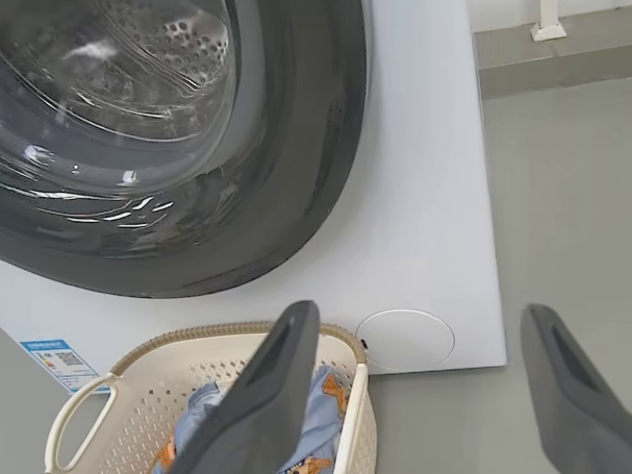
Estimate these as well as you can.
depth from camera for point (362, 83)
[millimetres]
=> Estimated at 318 millimetres.
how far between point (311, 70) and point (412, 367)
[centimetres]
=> The distance is about 36.2 centimetres.
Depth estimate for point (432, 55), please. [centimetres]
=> Point (432, 55) sits about 34.2 centimetres away.
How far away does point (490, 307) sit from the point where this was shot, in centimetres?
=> 48.0 centimetres from the camera.
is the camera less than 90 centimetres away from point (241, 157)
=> yep
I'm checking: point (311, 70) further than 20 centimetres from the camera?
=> yep
